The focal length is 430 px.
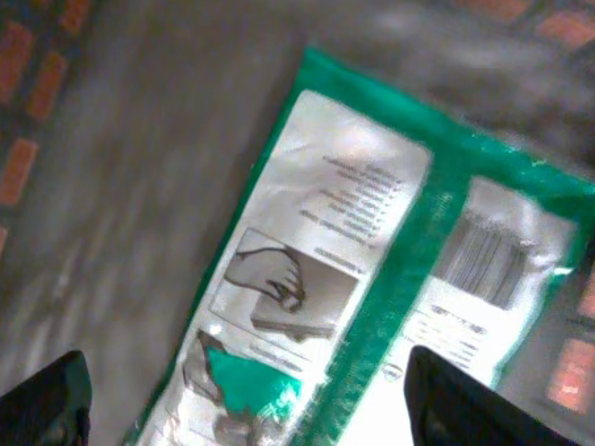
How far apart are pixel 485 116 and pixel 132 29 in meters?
0.155

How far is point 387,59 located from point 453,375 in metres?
0.142

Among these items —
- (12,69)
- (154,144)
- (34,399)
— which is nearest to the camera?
(34,399)

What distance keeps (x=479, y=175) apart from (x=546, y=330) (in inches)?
2.77

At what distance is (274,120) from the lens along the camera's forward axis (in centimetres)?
18.3

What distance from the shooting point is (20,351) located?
177 millimetres

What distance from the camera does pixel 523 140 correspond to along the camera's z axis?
19.1 centimetres

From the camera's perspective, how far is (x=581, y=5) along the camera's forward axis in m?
0.163

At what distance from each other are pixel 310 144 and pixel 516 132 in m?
0.088

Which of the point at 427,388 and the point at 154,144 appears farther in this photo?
the point at 154,144

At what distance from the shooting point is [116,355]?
18.1cm

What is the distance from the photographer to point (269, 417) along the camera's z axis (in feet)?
0.584

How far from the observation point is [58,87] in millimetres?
162

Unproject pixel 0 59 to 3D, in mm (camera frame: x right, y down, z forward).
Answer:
(-97, -53, 128)

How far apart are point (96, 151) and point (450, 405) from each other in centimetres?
16.4

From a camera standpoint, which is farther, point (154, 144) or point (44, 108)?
point (154, 144)

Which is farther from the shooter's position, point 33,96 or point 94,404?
point 94,404

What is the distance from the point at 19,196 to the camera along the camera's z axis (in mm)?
160

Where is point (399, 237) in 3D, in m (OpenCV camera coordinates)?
(0.041, 0.006, 0.181)

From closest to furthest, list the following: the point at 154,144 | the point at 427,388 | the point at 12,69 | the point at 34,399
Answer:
the point at 34,399, the point at 427,388, the point at 12,69, the point at 154,144

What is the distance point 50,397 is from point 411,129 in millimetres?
160

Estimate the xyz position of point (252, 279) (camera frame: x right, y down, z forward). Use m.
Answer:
(-0.019, 0.023, 0.177)

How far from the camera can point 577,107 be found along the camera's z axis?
0.192m
